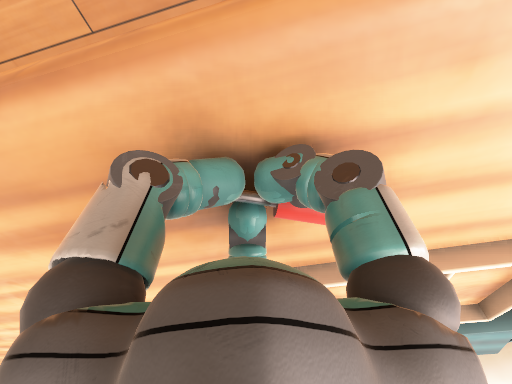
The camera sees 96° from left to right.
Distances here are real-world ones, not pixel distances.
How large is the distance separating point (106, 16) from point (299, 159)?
0.969 m

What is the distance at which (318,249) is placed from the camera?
189 millimetres

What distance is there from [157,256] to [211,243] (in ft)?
0.366

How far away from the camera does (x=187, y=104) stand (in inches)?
3.83

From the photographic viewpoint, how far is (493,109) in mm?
103

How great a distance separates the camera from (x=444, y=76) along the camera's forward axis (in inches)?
3.61

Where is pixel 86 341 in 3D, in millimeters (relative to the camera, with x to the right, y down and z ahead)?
(-31, 27, 42)

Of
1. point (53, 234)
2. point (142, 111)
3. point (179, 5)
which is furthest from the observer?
point (179, 5)

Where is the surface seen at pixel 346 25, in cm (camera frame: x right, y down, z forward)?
(3.1, -5.7, 8.0)

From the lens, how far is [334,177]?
81 mm

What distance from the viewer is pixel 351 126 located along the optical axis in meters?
0.107

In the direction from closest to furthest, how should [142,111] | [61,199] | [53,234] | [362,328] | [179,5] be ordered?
[362,328], [142,111], [61,199], [53,234], [179,5]

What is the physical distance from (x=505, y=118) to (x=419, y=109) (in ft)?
0.140

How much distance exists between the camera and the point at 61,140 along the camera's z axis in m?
0.108

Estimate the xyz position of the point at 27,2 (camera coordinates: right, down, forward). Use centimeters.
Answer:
(-69.2, -57.4, 70.5)

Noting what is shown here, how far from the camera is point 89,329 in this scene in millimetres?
44

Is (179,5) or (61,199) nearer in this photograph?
(61,199)

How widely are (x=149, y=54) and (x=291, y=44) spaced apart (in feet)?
0.176

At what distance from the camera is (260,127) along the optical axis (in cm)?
10.6

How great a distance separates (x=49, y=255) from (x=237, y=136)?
0.188m

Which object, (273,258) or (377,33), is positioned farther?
(273,258)

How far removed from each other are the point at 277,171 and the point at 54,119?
0.326 ft

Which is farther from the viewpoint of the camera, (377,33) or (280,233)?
(280,233)
